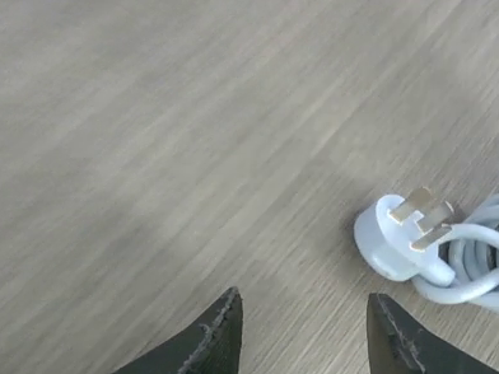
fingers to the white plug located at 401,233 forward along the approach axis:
56mm.
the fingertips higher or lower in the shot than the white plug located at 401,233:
Lower.
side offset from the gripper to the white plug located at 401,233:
Right by 38mm.
